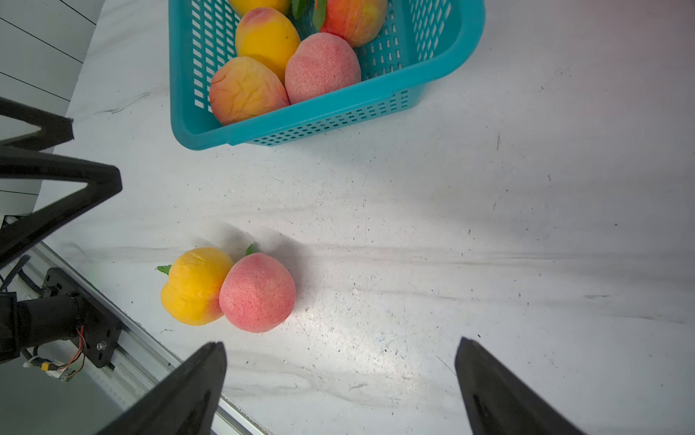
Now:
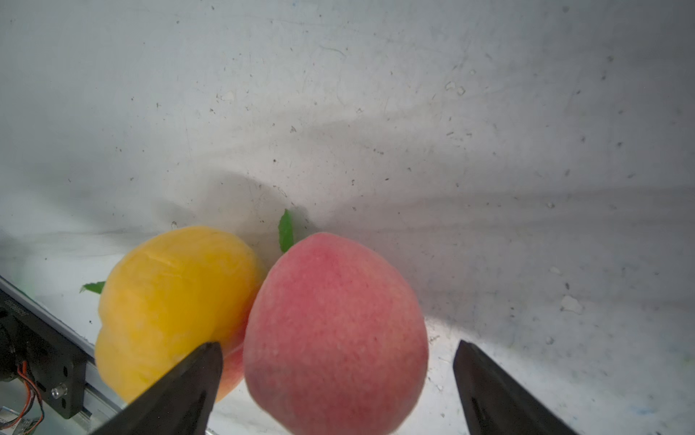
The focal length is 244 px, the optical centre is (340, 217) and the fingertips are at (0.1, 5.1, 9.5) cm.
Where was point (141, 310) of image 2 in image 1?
[188, 273]
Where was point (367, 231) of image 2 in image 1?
[284, 256]
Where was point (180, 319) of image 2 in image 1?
[201, 278]
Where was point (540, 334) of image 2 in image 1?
[346, 305]
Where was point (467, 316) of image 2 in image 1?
[320, 297]
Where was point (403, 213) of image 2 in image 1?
[298, 249]
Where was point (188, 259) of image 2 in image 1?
[207, 258]
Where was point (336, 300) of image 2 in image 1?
[256, 273]
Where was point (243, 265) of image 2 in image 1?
[227, 264]
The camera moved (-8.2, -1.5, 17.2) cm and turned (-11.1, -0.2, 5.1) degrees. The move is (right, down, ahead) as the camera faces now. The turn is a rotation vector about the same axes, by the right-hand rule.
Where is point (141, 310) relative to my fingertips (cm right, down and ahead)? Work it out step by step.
Match in image 1: (188, 273)
Lens distortion: small, but non-square pixels can throw off triangulation
Estimated depth: about 9.3 cm
Right of the camera: about -7.6 cm
Down from the camera: about 3.3 cm
Offset = (right, down, depth) - fingertips = (-7.6, 3.3, 9.3) - (0.1, 5.1, 9.5) = (-7.7, -1.8, -0.2) cm
Between the fingers? no
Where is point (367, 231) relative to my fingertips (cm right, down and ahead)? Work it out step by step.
Match in image 1: (284, 256)
Lens distortion: small
With the camera's turn undone = (284, 256) rotated by (11.1, 0.2, -5.1) degrees = (287, 213)
Shift in x = 287 - 367 = -80 px
Pixels from centre = 287 - 340 = -53 px
Depth = (focal length * move right - pixels from centre * move ahead) / shift = (244 * (-8.2) - (-53) * 17.2) / (-80) = (-2000.8 - (-911.6)) / (-80) = -1089.2 / (-80) = 13.6 cm
Right of the camera = (x - centre x) * depth / focal length = (367 - 340) * 13.6 / 244 = 1.5 cm
Down from the camera = (y - centre y) * depth / focal length = (231 - 217) * 13.6 / 244 = 0.8 cm
Offset = (right, down, depth) - fingertips = (1.5, 0.8, 13.6) - (0.1, 5.1, 9.5) = (1.4, -4.3, 4.1) cm
Between the fingers? no
